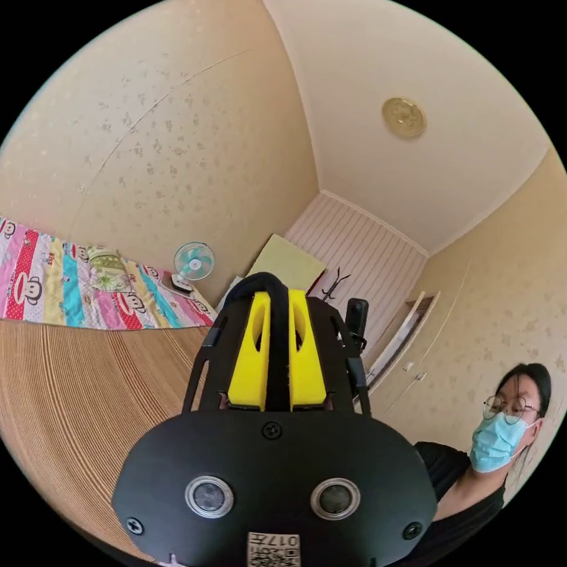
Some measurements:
Prompt: What's the z-distance of the surface at x=339, y=157 from the camera?
[1] 0.95 meters
[2] 2.05 meters
Response: [2] 2.05 meters

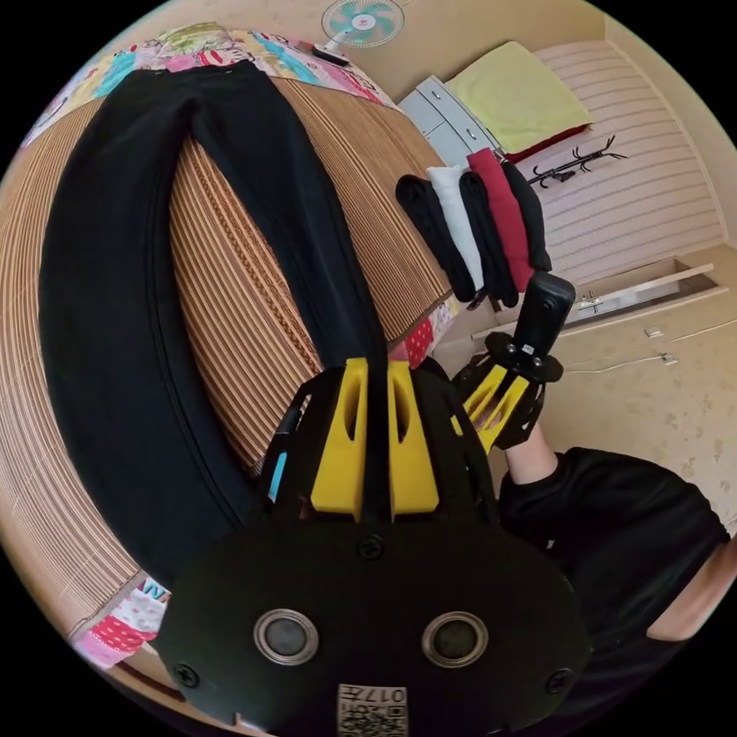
Prompt: What's the z-distance of the surface at x=235, y=427 from the camera?
[1] 0.89 meters
[2] 0.10 meters
[3] 0.21 meters
[4] 0.43 meters
Response: [3] 0.21 meters

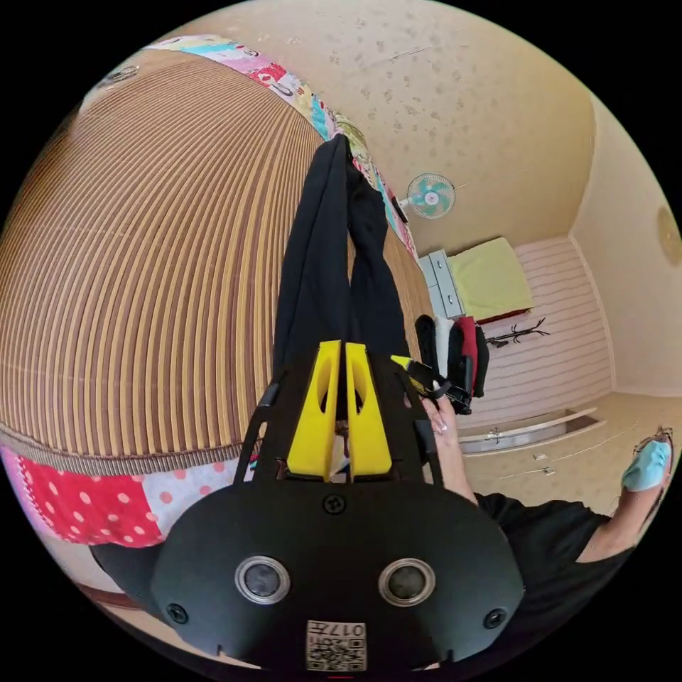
Prompt: What's the z-distance of the surface at x=236, y=187 from the camera?
[1] 0.08 meters
[2] 0.30 meters
[3] 0.19 meters
[4] 0.12 meters
Response: [3] 0.19 meters

